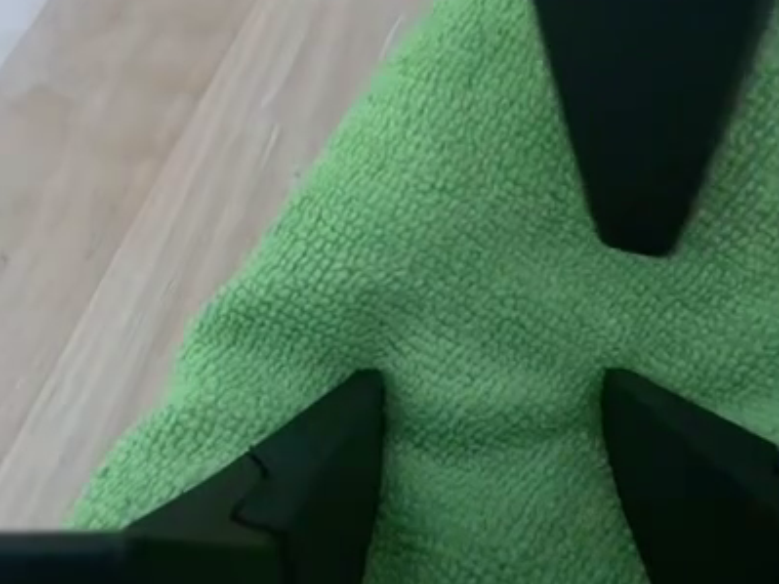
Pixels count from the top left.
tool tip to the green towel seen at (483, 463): 1 centimeter.
